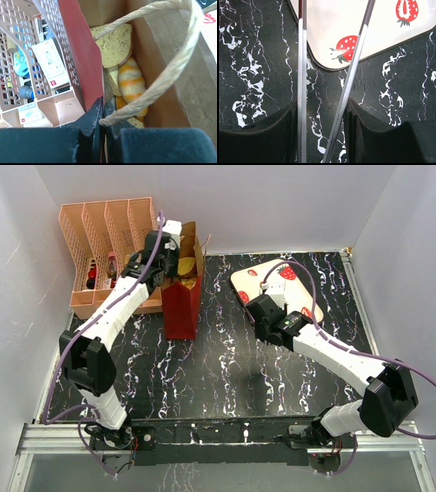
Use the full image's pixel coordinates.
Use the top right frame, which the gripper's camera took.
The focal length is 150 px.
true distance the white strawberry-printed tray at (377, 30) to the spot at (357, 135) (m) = 0.240
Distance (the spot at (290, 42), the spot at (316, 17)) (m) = 0.064
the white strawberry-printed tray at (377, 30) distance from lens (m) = 0.274
